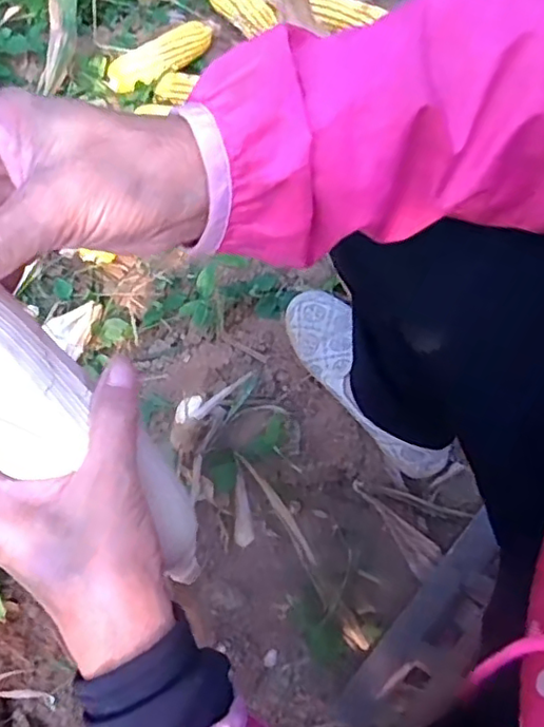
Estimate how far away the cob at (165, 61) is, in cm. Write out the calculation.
Opposite edges: (107, 83), (213, 29)
Actual size ≈ 16.3 cm
Size in the image = √((213 - 107)² + (83 - 29)²) = 119 px
Focal length ≈ 640 px
Depth = focal length × actual size / size in the image = 640 × 16.3 / 119 = 87.7 cm
